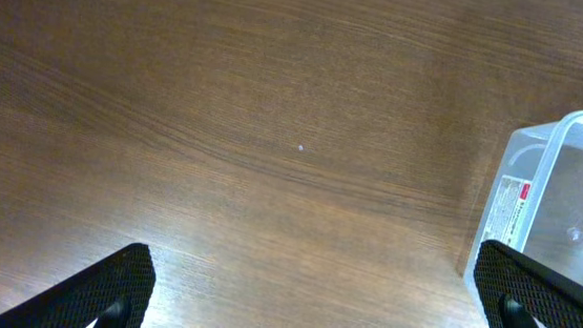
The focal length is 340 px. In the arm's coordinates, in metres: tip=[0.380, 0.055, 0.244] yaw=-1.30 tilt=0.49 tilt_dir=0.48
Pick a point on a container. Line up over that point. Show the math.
Container: at (569, 207)
Going straight down, the gripper lands at: (343, 177)
Gap right in the image: about 0.217 m
Gap up in the image: about -0.025 m
Image right, in the arm's axes = (cos(yaw), sin(yaw)) = (cos(-1.30), sin(-1.30)) = (0.267, -0.964)
Image up, in the arm's axes = (-sin(yaw), cos(yaw)) = (0.964, 0.267)
Move = gap right * image right + gap up * image up = 0.217 * (0.267, -0.964) + (-0.025) * (0.964, 0.267) = (0.034, -0.216) m
Target = tip + move = (0.380, 0.055) + (0.034, -0.216) = (0.414, -0.161) m
Length of the move = sqrt(0.034^2 + (-0.216)^2) = 0.219 m
Already lined up (within 0.02 m)? 0.219 >= 0.02, so no
